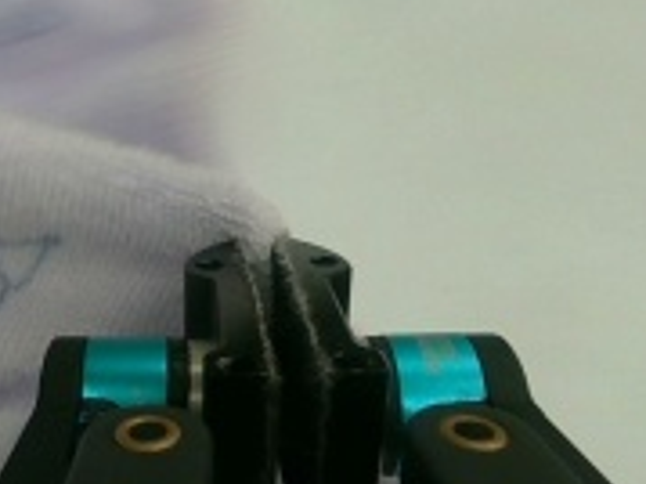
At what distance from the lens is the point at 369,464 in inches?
3.16

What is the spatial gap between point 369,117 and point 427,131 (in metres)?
0.014

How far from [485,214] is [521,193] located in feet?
0.044

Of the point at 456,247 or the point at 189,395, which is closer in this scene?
the point at 189,395

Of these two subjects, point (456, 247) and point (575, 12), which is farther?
point (575, 12)

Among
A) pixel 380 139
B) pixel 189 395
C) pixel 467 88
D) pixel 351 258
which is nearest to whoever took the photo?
pixel 189 395

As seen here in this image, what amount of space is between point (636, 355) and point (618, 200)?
0.142 ft

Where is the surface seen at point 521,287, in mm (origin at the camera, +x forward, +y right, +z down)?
(177, 41, 10)

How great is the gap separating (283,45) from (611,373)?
0.345ft

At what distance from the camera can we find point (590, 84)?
0.227 metres

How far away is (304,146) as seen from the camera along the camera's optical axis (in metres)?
0.180

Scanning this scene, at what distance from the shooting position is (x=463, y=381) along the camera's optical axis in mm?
85

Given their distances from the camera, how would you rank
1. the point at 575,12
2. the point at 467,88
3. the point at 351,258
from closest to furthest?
the point at 351,258
the point at 467,88
the point at 575,12

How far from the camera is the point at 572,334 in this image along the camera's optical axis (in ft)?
0.571

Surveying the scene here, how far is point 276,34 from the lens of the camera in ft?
0.656

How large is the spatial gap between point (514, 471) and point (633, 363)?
11.6 cm

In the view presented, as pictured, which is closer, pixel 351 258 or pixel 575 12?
pixel 351 258

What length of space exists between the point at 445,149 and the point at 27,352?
11.7cm

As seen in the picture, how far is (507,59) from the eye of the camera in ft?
0.729

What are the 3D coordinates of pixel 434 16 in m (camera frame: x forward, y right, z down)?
(0.224, 0.029, -0.061)

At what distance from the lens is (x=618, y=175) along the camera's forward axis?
20.9cm

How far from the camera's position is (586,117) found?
0.716 ft

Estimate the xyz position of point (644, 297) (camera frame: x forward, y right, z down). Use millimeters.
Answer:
(187, 69, 13)
